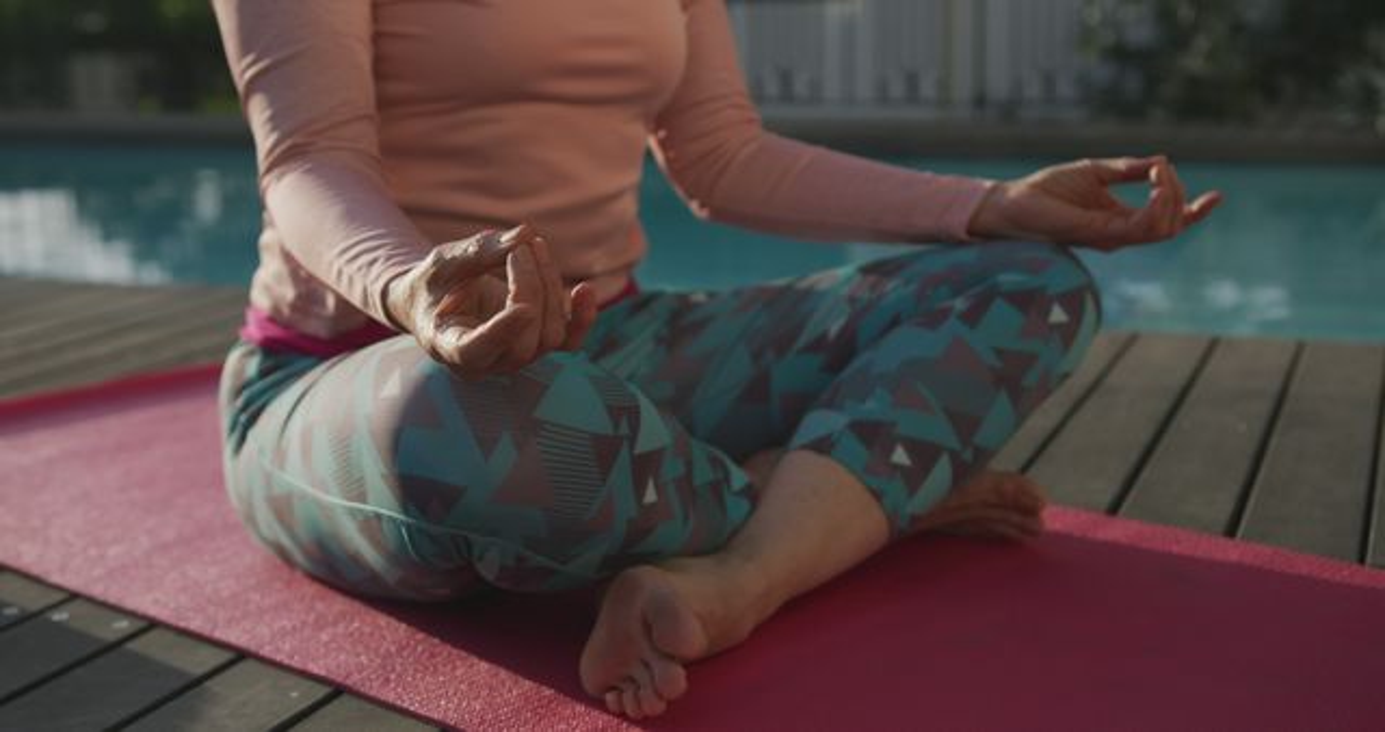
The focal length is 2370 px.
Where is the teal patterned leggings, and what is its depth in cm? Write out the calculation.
Position in the image: (643, 419)
Opposite edges: (234, 503), (1091, 334)
Size in the image = √((1091 - 234)² + (503 - 334)²) = 874 px
Actual size ≈ 69.0 cm
Depth = focal length × actual size / size in the image = 2370 × 69.0 / 874 = 187.1 cm
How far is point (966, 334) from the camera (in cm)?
192.0
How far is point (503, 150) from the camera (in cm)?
194.5
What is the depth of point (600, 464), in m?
1.70
